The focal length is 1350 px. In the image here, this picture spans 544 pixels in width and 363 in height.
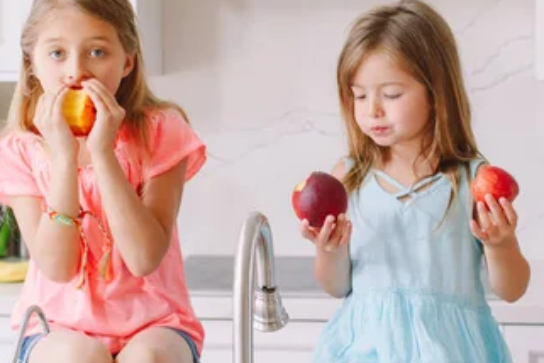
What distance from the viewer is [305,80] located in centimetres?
345

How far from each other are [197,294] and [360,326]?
3.60 feet

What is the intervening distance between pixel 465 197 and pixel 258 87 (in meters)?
1.58

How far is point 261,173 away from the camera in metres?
3.48

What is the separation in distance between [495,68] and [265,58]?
0.59 metres

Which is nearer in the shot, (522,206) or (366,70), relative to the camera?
(366,70)

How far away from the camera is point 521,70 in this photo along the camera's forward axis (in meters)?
3.39

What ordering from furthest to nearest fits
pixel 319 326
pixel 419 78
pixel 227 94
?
pixel 227 94
pixel 319 326
pixel 419 78

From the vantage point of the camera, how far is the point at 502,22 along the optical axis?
3.38 m

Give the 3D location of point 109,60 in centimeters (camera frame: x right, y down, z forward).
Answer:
(-24, -18, 198)

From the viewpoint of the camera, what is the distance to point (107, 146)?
188cm

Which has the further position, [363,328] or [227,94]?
[227,94]

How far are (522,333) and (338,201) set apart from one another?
1.25 meters

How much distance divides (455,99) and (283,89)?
61.4 inches

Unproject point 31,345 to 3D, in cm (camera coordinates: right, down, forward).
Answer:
(-36, 24, 201)

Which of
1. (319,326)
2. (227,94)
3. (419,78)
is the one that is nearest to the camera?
(419,78)

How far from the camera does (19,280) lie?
317 centimetres

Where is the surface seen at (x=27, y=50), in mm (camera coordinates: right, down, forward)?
(-374, -201, 2071)

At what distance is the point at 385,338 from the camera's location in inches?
73.7

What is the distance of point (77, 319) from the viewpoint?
2.03 meters

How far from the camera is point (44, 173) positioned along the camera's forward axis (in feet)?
6.83

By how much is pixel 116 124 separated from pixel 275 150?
1616mm

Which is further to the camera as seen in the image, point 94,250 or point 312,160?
point 312,160
